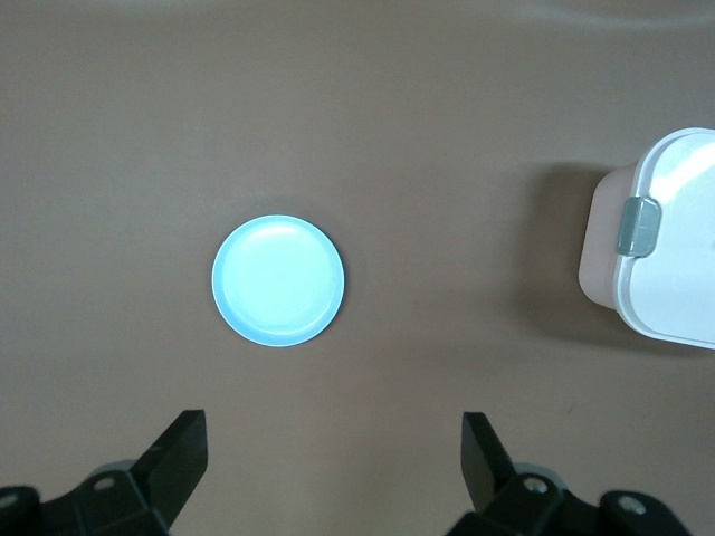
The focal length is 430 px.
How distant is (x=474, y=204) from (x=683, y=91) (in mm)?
339

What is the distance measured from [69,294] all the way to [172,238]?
17.3cm

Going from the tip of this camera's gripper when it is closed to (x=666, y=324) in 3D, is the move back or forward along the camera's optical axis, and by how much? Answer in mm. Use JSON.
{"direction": "forward", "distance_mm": 316}

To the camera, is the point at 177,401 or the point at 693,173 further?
the point at 177,401

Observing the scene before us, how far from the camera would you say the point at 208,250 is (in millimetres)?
623

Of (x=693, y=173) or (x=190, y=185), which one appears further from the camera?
(x=190, y=185)

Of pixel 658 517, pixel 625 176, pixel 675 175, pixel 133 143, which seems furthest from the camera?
pixel 133 143

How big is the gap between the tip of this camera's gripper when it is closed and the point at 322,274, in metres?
0.46

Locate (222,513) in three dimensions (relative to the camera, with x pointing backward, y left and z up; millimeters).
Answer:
(-653, 210, -366)

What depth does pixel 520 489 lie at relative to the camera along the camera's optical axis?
0.10 m

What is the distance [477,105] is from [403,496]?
58.8cm

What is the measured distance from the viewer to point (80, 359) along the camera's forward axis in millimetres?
633

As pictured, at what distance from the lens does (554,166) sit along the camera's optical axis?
62.1 cm

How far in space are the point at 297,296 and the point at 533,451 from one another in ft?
1.40

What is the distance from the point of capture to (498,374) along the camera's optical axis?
0.64 m

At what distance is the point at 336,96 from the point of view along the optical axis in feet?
2.00

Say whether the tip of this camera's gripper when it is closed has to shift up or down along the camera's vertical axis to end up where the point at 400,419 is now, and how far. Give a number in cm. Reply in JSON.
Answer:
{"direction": "down", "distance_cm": 15.7}

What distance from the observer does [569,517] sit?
100 mm

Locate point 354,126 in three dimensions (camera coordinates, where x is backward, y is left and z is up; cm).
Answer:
(-61.3, 0.9, 20.7)

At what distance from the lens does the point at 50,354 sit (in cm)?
63.2

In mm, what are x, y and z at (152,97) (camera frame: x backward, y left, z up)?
(-607, 295, 247)

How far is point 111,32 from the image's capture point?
23.62 inches

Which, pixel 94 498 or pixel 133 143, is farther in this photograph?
pixel 133 143

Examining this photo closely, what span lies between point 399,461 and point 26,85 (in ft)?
2.50

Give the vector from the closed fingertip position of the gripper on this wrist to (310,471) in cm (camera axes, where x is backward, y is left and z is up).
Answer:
(-48.5, 6.7, -23.8)

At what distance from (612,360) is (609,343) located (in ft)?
0.09

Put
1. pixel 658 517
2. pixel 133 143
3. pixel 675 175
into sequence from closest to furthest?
1. pixel 658 517
2. pixel 675 175
3. pixel 133 143
